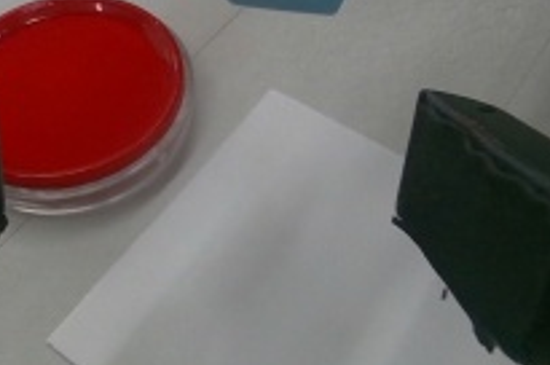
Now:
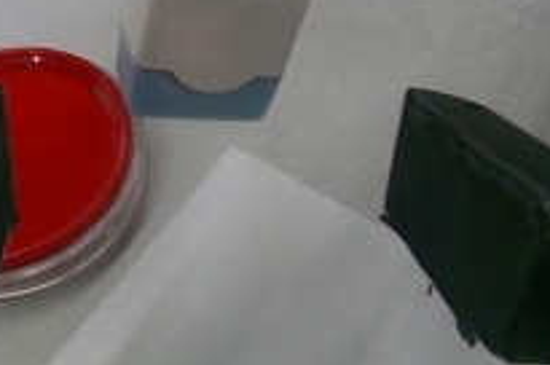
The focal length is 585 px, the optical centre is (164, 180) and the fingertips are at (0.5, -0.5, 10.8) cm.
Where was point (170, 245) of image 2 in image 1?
[214, 174]
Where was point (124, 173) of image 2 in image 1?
[176, 106]
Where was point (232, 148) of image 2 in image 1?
[271, 91]
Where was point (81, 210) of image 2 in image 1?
[138, 136]
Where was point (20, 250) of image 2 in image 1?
[80, 168]
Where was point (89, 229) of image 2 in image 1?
[146, 152]
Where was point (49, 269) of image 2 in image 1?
[109, 187]
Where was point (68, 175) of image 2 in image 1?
[124, 106]
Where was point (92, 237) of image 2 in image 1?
[148, 160]
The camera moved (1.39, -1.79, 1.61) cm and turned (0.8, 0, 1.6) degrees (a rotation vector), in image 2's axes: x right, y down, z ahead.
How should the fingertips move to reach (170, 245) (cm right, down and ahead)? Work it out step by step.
Same point in image 1: (214, 174)
Lens distortion: small
Without the rotation = (214, 174) rotated by (-0.8, 0, -1.6) degrees = (214, 181)
Disparity in y = 181 - 245 = -64 px
Pixels from centre = 181 - 180 = 1 px
Depth = (focal length × move down - pixels from centre × move ahead) / disparity = (585 × (-1.79) - 1 × 1.61) / (-64) = (-1047.15 - 1.61) / (-64) = -1048.76 / (-64) = 16.4 cm
Right of the camera = (x - centre x) × depth / focal length = (170 - 164) × 16.4 / 585 = 0.2 cm
Down from the camera = (y - centre y) × depth / focal length = (245 - 180) × 16.4 / 585 = 1.8 cm
From the fingertips = (right, down, depth) - fingertips = (0.2, 1.8, 16.4) - (0.5, -0.5, 10.8) = (-0.3, 2.3, 5.6) cm
If I closed now, would that point be between the fingertips? no
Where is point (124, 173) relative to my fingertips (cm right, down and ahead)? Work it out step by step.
Same point in image 1: (176, 106)
Lens distortion: small
Without the rotation = (176, 106) rotated by (-0.8, 0, -1.6) degrees = (174, 114)
Disparity in y = 114 - 173 = -59 px
Pixels from centre = 114 - 180 = -66 px
Depth = (focal length × move down - pixels from centre × move ahead) / disparity = (585 × (-1.79) - (-66) × 1.61) / (-59) = (-1047.15 - (-106.26)) / (-59) = -940.89 / (-59) = 15.9 cm
Right of the camera = (x - centre x) × depth / focal length = (124 - 164) × 15.9 / 585 = -1.1 cm
Down from the camera = (y - centre y) × depth / focal length = (173 - 180) × 15.9 / 585 = -0.2 cm
From the fingertips = (right, down, depth) - fingertips = (-1.1, -0.2, 15.9) - (0.5, -0.5, 10.8) = (-1.6, 0.3, 5.1) cm
If I closed now, would that point be between the fingertips? no
